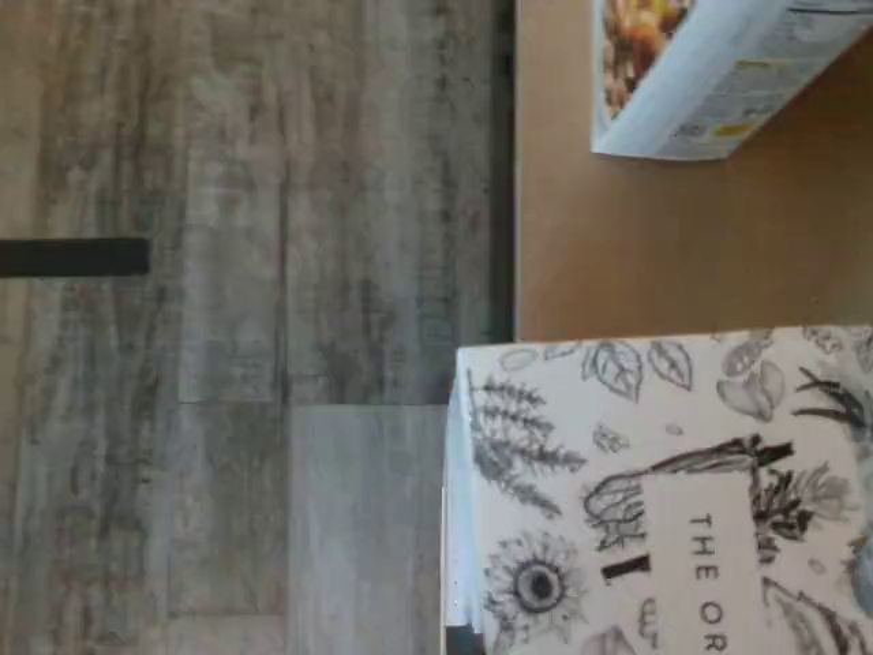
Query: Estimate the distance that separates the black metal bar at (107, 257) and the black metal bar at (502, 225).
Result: Approximately 194 mm
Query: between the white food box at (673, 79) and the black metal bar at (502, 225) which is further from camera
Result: The black metal bar
